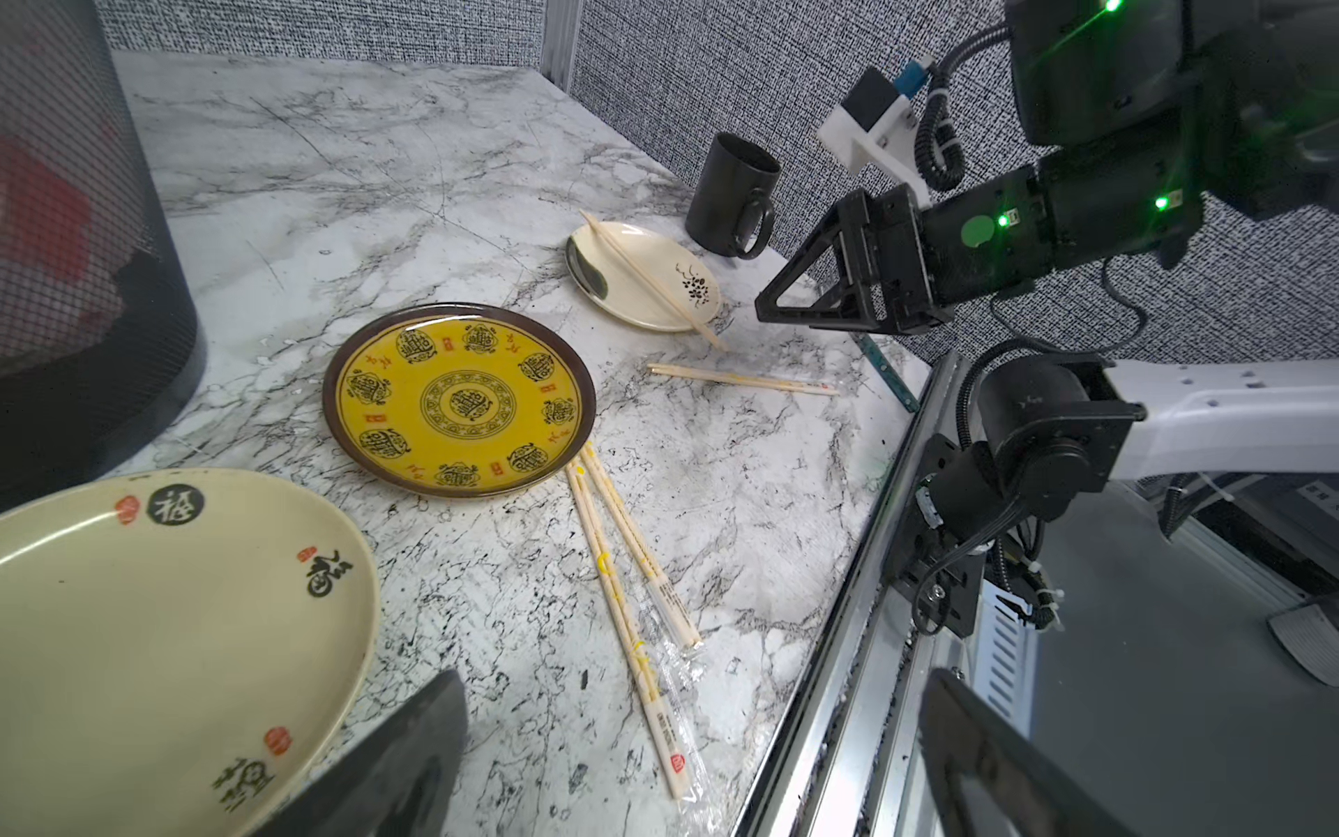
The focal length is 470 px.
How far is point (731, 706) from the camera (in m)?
0.243
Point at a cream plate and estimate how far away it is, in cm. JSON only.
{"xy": [188, 588], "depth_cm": 19.0}
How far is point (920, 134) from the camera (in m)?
0.256
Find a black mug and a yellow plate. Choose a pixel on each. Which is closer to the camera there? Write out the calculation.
Black mug: at (732, 199), depth ≈ 49.7 cm
Yellow plate: at (457, 390), depth ≈ 29.3 cm
Depths: 29.3 < 49.7
Answer: yellow plate
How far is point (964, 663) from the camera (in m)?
0.311
